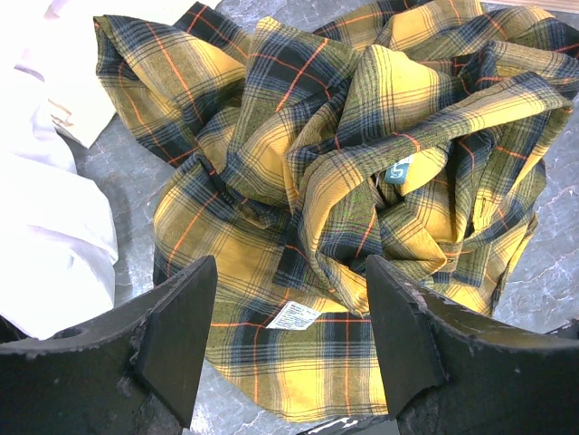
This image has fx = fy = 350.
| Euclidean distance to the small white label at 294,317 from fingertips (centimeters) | 17.6 |
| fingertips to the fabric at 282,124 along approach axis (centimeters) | 12.4 |
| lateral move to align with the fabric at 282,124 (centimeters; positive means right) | -0.5 |
